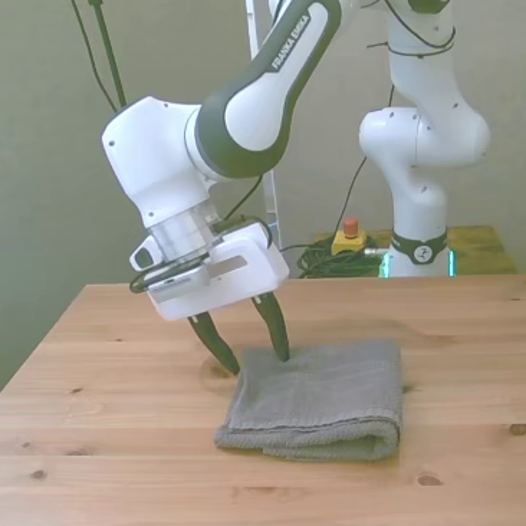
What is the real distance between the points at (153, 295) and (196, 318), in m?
0.06
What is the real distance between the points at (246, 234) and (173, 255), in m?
0.09
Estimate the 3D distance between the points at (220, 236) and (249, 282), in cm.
6.5
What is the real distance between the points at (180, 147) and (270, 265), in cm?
17.1
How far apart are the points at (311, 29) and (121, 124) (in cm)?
23.6
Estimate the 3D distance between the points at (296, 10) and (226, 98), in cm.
14.1
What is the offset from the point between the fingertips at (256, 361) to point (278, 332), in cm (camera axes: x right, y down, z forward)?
3.3, -4.0, -3.6
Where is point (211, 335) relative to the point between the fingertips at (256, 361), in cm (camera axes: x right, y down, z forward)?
-5.9, -3.5, -0.6
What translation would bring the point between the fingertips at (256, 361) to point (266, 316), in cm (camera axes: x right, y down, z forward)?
2.1, -6.0, -5.8
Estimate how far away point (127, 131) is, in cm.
61.8
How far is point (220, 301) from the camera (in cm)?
71.0
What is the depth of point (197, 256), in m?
0.68
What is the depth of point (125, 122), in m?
0.62
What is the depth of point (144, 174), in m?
0.63
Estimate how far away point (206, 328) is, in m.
0.75
